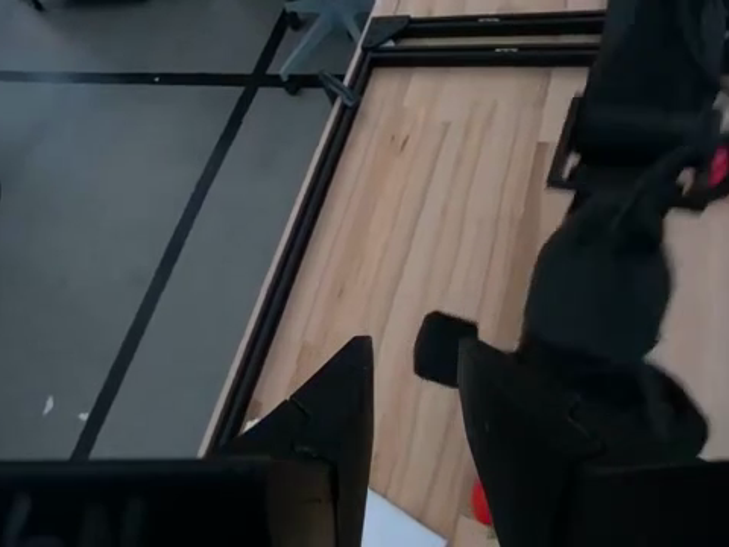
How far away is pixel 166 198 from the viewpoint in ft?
6.42

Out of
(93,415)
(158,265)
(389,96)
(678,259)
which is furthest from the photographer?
(158,265)

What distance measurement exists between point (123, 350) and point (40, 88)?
1741mm

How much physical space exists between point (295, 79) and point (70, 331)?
4.289 feet

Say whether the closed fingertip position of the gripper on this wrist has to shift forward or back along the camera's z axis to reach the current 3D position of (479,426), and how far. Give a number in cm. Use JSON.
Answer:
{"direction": "back", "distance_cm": 1.9}

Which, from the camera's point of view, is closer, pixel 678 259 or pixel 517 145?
pixel 678 259

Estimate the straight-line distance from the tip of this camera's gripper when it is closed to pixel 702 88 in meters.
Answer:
0.24

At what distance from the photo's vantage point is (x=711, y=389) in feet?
1.41

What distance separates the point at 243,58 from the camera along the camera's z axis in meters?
2.20

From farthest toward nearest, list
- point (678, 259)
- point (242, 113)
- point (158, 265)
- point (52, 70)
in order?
point (52, 70) > point (242, 113) > point (158, 265) > point (678, 259)

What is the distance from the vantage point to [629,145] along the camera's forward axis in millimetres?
262

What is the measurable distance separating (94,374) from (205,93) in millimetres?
1258

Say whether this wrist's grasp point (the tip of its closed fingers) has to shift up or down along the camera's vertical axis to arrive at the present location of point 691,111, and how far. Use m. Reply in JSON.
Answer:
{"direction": "up", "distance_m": 0.103}

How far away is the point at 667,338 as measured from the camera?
1.496 feet

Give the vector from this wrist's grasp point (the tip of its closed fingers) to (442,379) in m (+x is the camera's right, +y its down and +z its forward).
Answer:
(0.040, 0.049, 0.210)

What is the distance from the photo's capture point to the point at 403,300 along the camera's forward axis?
0.55 meters

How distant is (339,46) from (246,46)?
1.570ft

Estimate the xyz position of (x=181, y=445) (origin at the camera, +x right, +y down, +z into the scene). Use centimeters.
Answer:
(-55.1, 52.0, 147.9)

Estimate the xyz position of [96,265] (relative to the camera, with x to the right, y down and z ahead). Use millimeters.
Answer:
(-1037, -32, 1908)

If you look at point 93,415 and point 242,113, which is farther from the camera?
point 242,113

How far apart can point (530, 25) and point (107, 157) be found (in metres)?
2.05

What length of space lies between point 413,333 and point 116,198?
1896 mm

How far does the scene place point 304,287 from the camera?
1.955 feet

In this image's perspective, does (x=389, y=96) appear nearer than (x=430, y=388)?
No

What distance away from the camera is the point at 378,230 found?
0.60m

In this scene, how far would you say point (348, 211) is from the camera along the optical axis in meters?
0.62

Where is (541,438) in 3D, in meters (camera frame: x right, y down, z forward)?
(0.024, 0.022, 0.065)
